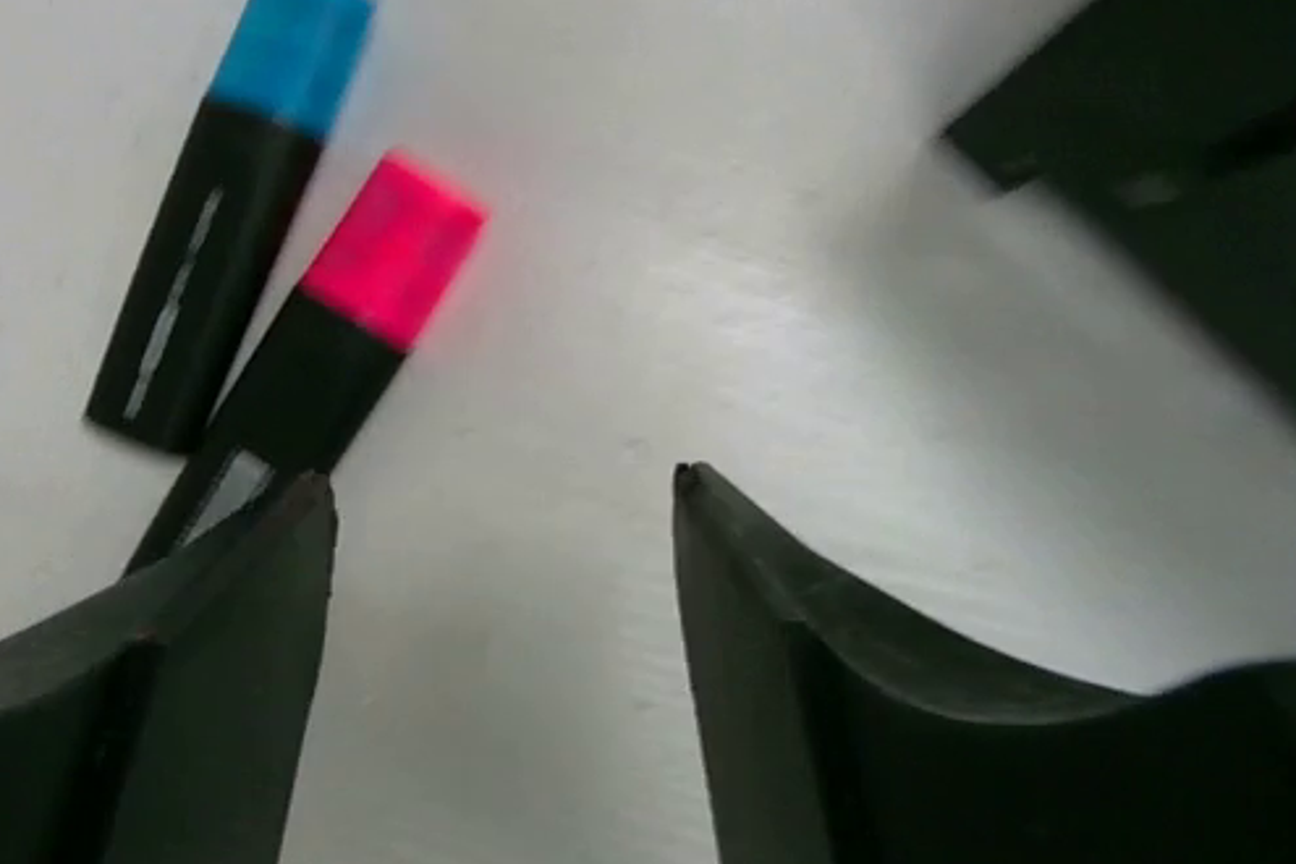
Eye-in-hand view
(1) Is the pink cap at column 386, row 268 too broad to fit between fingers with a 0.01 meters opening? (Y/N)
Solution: Y
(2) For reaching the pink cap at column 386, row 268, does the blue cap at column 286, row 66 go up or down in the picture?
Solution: Down
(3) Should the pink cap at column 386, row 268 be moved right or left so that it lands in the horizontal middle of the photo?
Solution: Right
